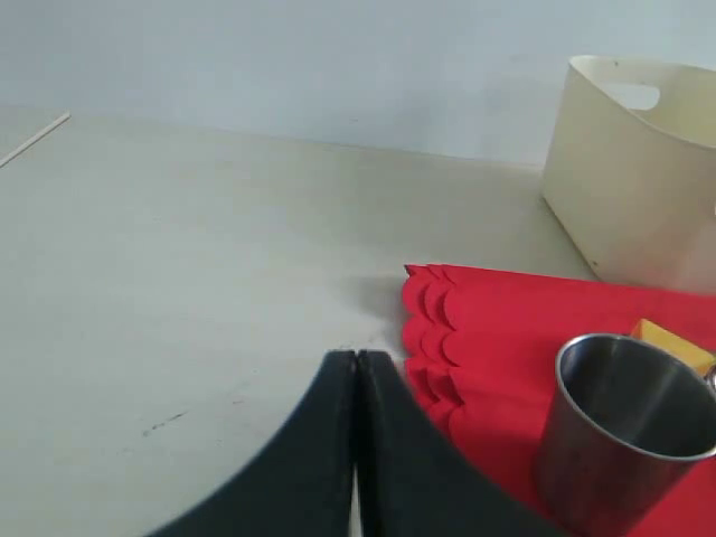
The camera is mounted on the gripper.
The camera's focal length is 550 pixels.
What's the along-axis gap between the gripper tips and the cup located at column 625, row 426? 12 cm.
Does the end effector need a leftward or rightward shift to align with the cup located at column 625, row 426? Right.
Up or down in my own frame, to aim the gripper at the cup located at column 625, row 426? Down.
